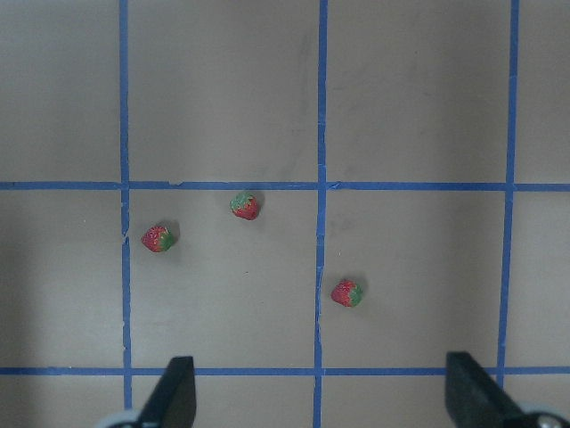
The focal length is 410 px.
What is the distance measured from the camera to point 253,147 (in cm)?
50.5

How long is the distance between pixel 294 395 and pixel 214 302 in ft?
0.514

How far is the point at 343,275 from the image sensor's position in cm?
51.8

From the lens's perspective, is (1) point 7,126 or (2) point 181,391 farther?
(1) point 7,126

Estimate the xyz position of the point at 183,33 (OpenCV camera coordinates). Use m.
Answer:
(-0.123, -0.218, 0.495)

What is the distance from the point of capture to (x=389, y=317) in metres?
0.521

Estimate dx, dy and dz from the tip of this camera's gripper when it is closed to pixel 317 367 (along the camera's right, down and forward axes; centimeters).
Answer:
(2.7, 13.5, 36.3)

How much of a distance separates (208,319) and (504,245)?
15.03 inches

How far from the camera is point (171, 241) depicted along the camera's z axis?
50.0cm

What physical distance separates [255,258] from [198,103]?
0.658 ft

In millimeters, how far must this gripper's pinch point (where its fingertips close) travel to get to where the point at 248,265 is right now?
359

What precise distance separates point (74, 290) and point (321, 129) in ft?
1.196

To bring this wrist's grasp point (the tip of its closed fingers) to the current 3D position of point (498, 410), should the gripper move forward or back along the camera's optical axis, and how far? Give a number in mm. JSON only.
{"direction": "back", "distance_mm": 51}

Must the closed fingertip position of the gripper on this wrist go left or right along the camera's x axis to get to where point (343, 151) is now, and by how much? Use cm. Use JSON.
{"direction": "right", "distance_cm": 5.8}

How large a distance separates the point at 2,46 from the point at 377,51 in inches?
17.78

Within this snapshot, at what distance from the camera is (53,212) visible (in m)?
0.506

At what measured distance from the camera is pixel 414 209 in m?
0.513

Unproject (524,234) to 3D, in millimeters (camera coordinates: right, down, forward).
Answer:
(298, 24, 517)

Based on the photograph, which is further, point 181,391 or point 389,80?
point 389,80

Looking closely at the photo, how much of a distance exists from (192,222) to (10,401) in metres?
0.327

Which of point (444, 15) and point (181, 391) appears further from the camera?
point (444, 15)

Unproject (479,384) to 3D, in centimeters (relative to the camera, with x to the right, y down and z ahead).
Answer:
(5.7, 5.0, 12.1)

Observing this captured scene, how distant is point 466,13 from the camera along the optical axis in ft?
1.634

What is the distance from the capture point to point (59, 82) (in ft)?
1.629

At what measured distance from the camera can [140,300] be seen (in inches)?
20.26
